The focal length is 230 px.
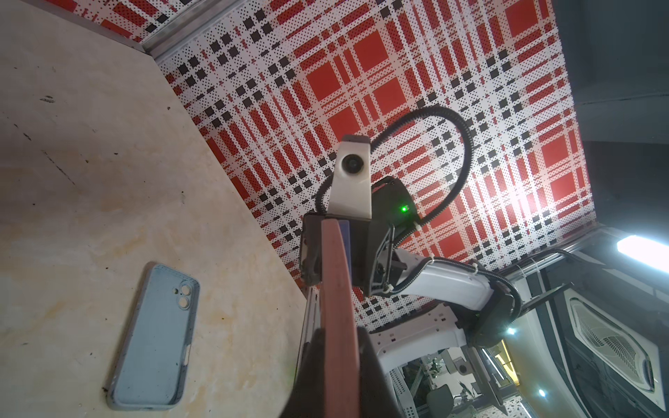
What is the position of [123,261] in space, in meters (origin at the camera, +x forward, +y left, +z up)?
(0.284, 0.261, -0.062)

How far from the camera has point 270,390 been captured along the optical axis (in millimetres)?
409

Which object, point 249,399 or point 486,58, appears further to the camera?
point 486,58

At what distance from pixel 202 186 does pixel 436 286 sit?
48.5 centimetres

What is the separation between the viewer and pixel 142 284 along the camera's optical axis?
0.955ft

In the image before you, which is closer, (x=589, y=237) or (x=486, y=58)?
(x=486, y=58)

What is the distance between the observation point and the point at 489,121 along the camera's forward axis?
66.0 cm

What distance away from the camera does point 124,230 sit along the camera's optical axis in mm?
301

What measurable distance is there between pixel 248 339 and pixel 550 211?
0.912 metres

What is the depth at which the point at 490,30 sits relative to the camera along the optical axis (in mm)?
601

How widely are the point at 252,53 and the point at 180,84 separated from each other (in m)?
0.204

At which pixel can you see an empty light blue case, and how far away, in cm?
(156, 337), 27.7 cm

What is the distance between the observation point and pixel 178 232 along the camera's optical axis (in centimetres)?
37.7

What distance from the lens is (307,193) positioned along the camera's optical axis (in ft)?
2.296

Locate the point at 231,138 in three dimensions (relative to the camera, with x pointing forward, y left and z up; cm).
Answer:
(65.0, 29.9, 17.7)

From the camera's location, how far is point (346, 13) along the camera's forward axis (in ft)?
1.906

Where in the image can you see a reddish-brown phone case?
[338, 289]

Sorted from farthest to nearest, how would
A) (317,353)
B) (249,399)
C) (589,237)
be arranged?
(589,237), (249,399), (317,353)

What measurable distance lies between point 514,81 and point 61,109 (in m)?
0.914
